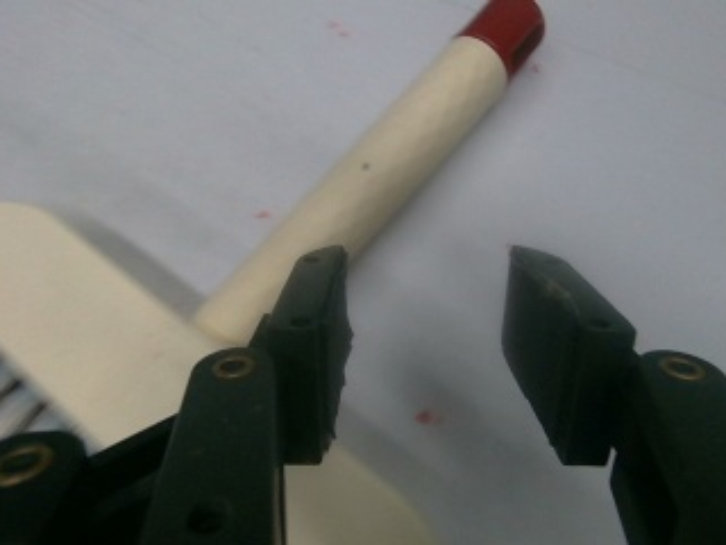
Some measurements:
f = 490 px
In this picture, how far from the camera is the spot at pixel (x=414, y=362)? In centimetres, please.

13.3

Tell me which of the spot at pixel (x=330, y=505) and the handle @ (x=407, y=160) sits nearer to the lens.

spot at pixel (x=330, y=505)

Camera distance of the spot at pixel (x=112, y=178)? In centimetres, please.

16.1

